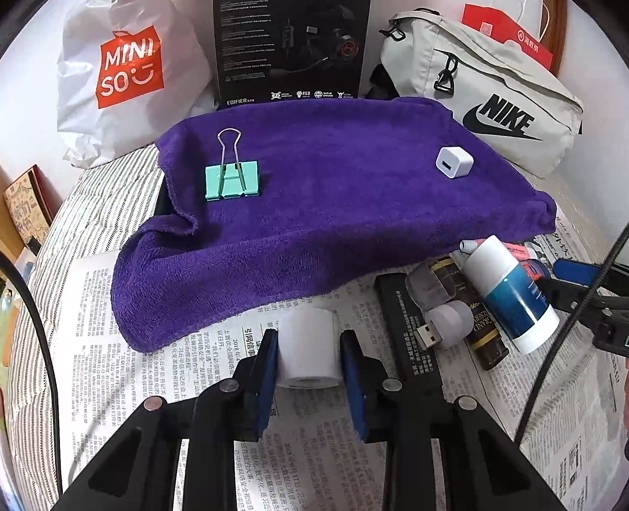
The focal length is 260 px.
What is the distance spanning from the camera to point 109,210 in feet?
0.610

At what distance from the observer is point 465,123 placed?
0.286 meters

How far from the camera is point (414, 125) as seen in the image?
28.5 cm

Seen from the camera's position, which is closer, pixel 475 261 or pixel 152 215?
pixel 475 261

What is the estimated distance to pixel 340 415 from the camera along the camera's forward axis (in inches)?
3.99

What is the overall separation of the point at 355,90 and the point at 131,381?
43.4 centimetres

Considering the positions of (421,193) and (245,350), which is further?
(421,193)

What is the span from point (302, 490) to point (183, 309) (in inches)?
4.06

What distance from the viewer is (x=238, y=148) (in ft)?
0.759

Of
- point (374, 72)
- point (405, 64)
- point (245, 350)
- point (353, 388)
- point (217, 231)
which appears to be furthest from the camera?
point (374, 72)

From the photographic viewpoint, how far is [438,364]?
0.118 metres

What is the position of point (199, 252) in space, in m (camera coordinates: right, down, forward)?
(-0.054, -0.002, 0.111)

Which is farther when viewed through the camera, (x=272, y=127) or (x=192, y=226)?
(x=272, y=127)

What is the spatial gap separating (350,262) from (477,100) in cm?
33.4

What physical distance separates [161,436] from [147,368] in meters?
0.077

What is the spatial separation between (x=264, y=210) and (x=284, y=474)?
0.161 meters

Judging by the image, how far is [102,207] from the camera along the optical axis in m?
0.191

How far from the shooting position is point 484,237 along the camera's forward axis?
0.161 metres

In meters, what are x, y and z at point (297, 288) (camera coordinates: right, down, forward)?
(-0.009, 0.017, 0.132)

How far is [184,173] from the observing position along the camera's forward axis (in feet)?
0.554

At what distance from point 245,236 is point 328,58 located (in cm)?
30.5

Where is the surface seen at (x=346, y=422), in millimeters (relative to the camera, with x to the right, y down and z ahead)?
(15, 77, 99)

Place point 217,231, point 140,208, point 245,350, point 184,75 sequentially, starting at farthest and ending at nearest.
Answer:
point 184,75 → point 140,208 → point 217,231 → point 245,350
